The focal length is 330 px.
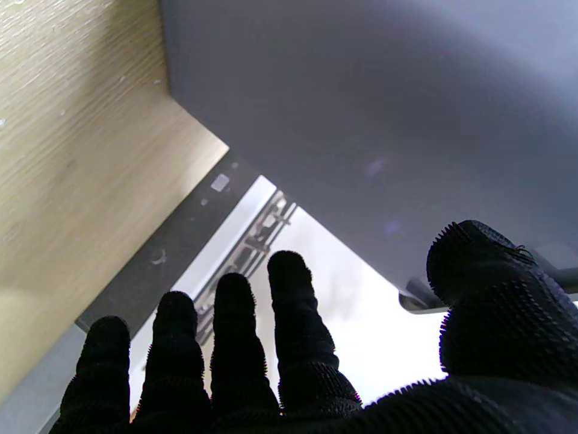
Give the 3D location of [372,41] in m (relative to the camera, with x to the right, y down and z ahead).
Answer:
(0.034, -0.072, 0.140)

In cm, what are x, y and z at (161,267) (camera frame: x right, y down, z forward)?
(-17.1, 6.7, 42.4)

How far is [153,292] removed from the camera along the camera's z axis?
0.410 meters

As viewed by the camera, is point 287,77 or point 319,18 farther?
point 287,77

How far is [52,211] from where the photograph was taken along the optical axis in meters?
0.214

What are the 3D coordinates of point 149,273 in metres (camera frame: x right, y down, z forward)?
(-0.185, 0.075, 0.418)

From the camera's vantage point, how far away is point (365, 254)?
0.854 feet

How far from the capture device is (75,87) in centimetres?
16.6

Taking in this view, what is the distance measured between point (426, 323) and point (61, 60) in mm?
452

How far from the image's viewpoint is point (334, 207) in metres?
0.246

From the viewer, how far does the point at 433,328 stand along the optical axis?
43.2cm

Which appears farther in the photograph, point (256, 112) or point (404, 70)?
point (256, 112)

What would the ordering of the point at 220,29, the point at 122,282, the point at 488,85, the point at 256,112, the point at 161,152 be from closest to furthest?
the point at 488,85 → the point at 220,29 → the point at 256,112 → the point at 161,152 → the point at 122,282

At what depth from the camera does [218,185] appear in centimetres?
48.1

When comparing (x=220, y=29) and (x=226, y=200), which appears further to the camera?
(x=226, y=200)

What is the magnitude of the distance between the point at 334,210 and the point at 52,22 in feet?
0.641

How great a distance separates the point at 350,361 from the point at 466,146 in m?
0.327

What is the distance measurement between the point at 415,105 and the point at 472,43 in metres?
0.031

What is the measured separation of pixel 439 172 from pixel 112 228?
0.292m

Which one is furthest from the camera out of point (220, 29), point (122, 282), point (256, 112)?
point (122, 282)

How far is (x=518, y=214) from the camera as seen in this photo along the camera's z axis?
154mm

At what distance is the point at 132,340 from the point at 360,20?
40.4cm

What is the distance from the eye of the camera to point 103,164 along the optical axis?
23.3cm
